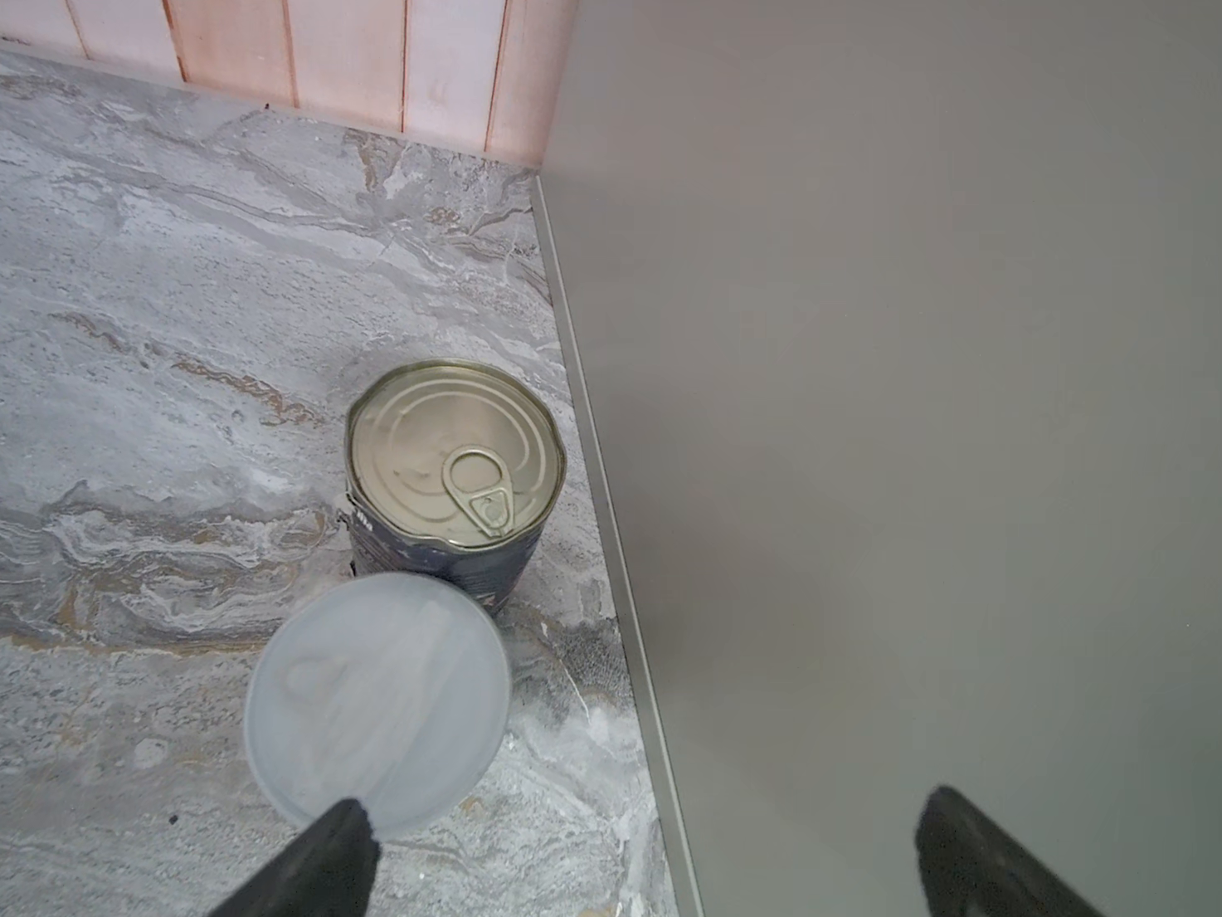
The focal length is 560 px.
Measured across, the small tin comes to 7 cm.
